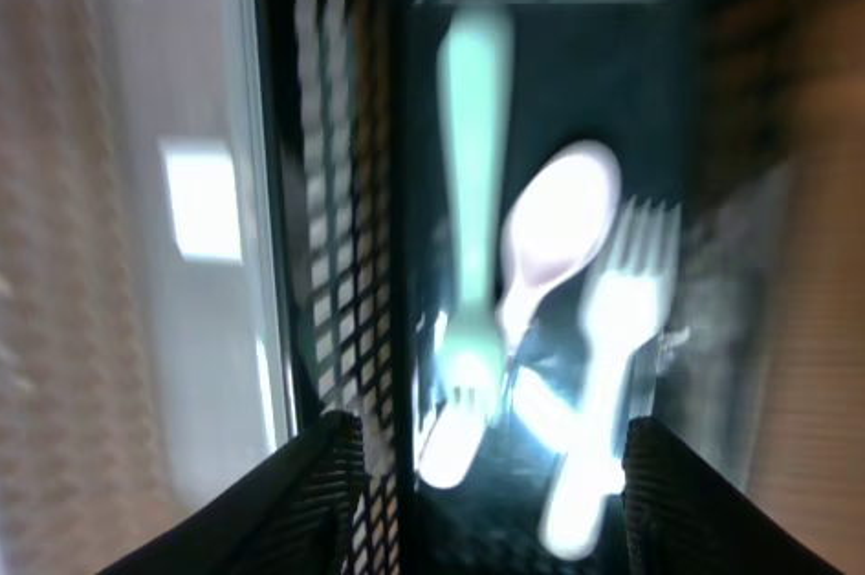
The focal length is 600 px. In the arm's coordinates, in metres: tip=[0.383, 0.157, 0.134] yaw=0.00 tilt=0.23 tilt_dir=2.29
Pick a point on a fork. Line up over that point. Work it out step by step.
Fork: at (627, 299)
Where the gripper would land: (544, 250)
Offset right in the image ≈ 0.032 m
Offset up in the image ≈ -0.021 m
Image right, in the arm's axes = (cos(yaw), sin(yaw)) = (cos(0.00), sin(0.00)) = (1.000, 0.000)
Image up, in the arm's axes = (-sin(yaw), cos(yaw)) = (0.000, 1.000)
Move = offset right × image right + offset up × image up = 0.032 × (1.000, 0.000) + (-0.021) × (0.000, 1.000) = (0.032, -0.021) m
Target = tip + move = (0.383, 0.157) + (0.032, -0.021) = (0.415, 0.136) m
Length of the move = √(0.032² + (-0.021)²) = 0.038 m
Lined up to begin with (within 0.02 m)? 0.038 ≥ 0.02, so no
